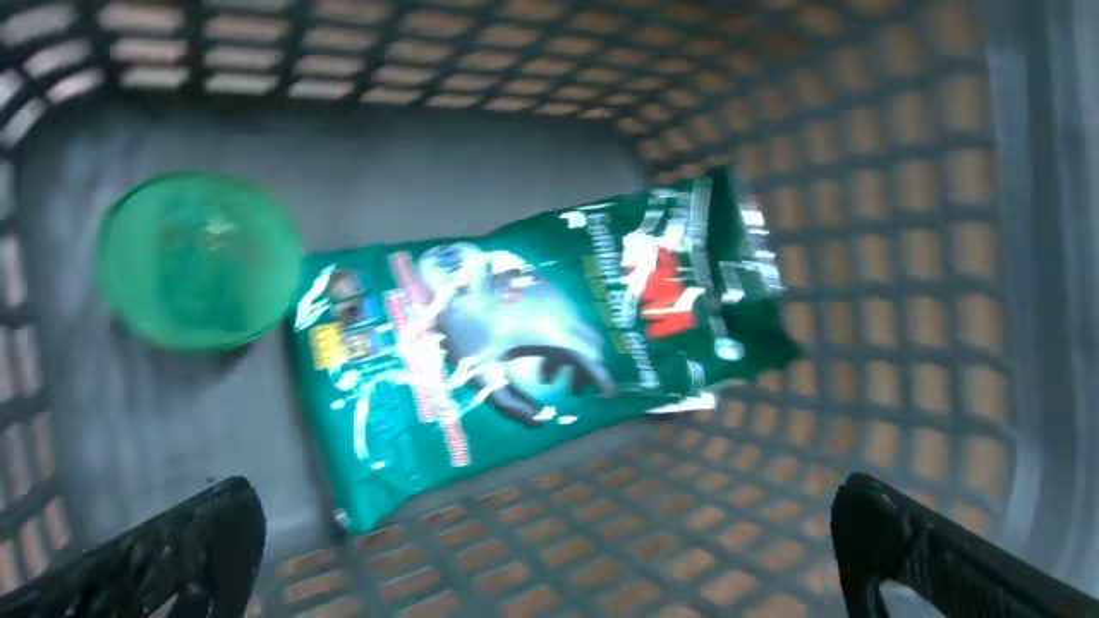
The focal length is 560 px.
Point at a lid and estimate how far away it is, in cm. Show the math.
Position in the image: (193, 261)
Opposite edges: (200, 172), (200, 351)
Size in the image = 351 - 172 = 179 px
Actual size ≈ 6.4 cm
Distance from the camera = focal length · actual size / size in the image = 560 · 6.4 / 179 = 20.0 cm
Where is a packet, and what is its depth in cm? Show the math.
Position in the image: (533, 344)
Opposite edges: (301, 403), (775, 264)
Size in the image = √((775 - 301)² + (403 - 264)²) = 494 px
Actual size ≈ 28.2 cm
Distance from the camera = focal length · actual size / size in the image = 560 · 28.2 / 494 = 32.0 cm
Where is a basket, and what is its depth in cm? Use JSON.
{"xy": [859, 224], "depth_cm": 30.1}
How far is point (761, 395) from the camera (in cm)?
35.5
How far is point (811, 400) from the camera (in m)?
0.331
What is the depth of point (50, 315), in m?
0.233
